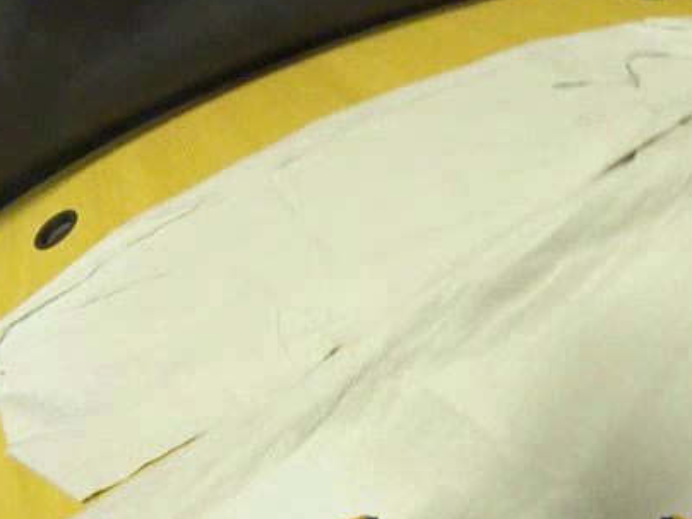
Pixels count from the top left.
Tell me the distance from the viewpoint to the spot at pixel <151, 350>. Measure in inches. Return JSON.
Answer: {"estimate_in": 13.3}
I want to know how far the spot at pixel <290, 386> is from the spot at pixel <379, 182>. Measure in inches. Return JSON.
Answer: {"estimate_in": 7.7}
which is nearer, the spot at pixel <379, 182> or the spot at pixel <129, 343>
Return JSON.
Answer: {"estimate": "spot at pixel <129, 343>"}
